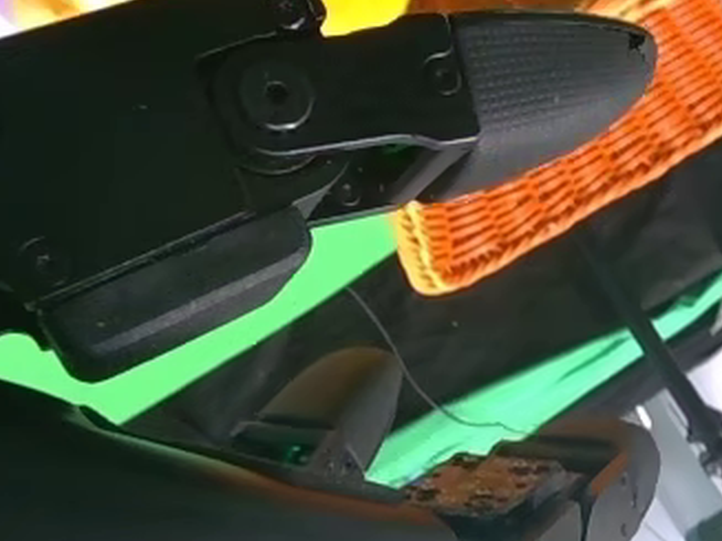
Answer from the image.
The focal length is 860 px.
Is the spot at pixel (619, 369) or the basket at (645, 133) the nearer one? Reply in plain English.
Pretty sure it's the basket at (645, 133).
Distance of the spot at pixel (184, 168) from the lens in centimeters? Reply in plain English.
About 7.8 centimetres from the camera.
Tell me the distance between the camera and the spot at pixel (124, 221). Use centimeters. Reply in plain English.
It's roughly 7.5 centimetres from the lens.
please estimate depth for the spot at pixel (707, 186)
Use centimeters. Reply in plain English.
The depth is 92.1 centimetres.
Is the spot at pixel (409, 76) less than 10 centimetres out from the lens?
Yes.
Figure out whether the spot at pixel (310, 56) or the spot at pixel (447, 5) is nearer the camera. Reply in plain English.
The spot at pixel (310, 56) is in front.
